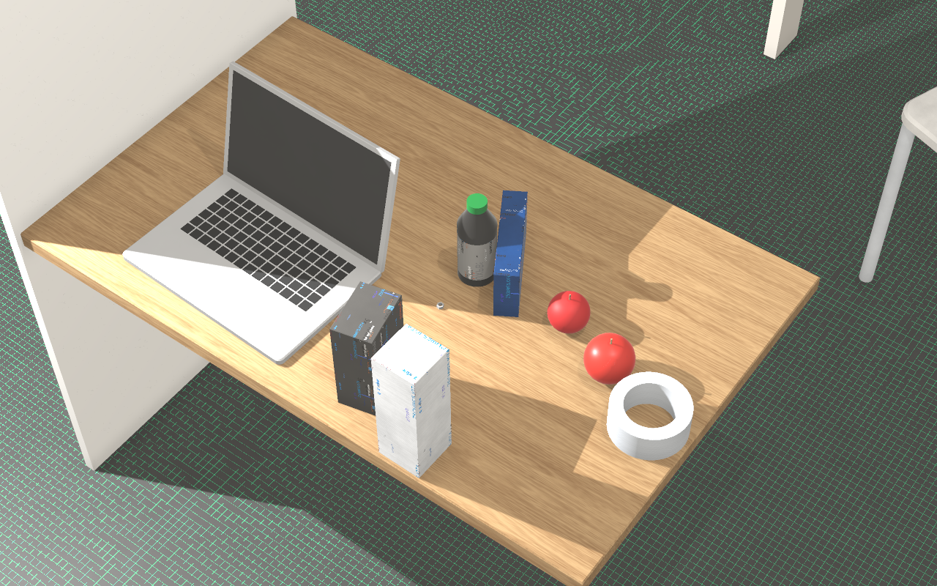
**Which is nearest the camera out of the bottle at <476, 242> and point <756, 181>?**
the bottle at <476, 242>

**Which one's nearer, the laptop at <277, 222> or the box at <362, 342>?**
the box

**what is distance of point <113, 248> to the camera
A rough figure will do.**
roughly 8 ft

